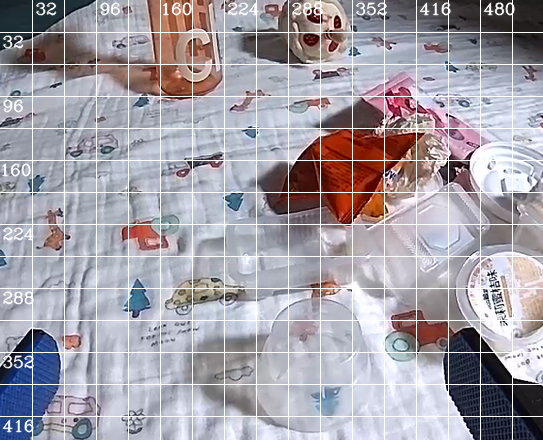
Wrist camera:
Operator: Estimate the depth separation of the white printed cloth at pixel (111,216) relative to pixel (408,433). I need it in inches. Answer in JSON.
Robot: {"value_in": 5.4}
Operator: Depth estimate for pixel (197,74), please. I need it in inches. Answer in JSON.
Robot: {"value_in": 19.0}
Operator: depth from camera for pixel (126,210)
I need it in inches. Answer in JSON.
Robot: {"value_in": 14.5}
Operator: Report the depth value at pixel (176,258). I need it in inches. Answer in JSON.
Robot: {"value_in": 12.9}
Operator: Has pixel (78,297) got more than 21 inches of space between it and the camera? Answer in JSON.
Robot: {"value": false}
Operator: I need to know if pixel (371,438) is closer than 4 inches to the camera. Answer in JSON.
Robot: {"value": false}
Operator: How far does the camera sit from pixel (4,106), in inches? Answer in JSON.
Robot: {"value_in": 19.6}
